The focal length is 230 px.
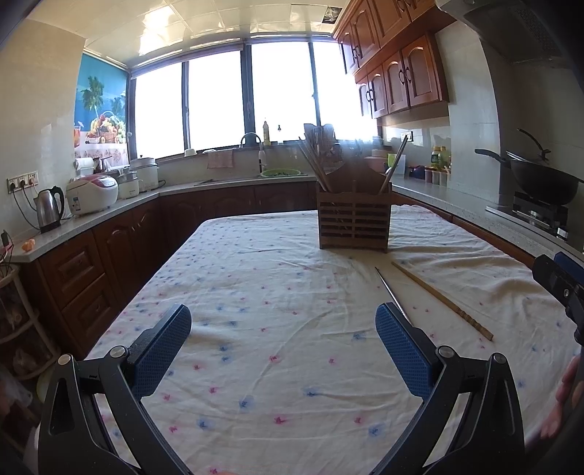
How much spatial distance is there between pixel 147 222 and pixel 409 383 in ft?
5.098

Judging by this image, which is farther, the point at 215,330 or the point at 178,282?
the point at 178,282

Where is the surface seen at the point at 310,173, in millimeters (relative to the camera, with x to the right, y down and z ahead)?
(235, -533, 1737)

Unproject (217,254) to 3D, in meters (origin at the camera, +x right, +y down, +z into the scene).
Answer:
(-0.133, 0.031, 0.460)

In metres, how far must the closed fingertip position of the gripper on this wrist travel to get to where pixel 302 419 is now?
0.108

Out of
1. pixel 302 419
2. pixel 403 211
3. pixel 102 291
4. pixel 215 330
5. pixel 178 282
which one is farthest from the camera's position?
pixel 102 291

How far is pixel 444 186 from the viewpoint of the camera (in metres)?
0.950

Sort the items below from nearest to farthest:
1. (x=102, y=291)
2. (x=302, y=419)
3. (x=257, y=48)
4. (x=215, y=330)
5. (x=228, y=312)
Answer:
(x=302, y=419) < (x=215, y=330) < (x=228, y=312) < (x=102, y=291) < (x=257, y=48)

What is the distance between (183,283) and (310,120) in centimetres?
208.3

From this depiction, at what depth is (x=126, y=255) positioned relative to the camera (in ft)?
3.452

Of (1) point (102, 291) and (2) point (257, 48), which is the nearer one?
(1) point (102, 291)

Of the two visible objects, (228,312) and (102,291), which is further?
(102,291)

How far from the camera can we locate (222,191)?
1458 mm

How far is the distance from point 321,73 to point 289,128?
710mm

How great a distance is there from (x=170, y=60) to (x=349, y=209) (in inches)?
101.29

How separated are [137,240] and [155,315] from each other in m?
1.151

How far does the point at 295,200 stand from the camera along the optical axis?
1493 millimetres

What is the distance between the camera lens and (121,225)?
102.1cm

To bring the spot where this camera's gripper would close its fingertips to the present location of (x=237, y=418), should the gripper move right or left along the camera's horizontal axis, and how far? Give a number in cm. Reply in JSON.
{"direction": "left", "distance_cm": 3.5}

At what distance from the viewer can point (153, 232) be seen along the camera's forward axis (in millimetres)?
1365

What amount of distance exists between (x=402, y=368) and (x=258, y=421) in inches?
5.08

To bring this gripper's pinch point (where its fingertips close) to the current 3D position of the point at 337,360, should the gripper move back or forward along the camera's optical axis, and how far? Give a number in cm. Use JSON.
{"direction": "forward", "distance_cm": 6.3}

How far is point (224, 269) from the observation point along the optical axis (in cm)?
39.1

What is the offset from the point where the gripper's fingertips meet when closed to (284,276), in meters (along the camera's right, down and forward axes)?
(0.006, 0.024, 0.229)

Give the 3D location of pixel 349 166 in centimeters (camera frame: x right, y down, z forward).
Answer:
(14.4, -15.5, 44.5)

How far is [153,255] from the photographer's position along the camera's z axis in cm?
136.0

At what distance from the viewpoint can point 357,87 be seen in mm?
1696
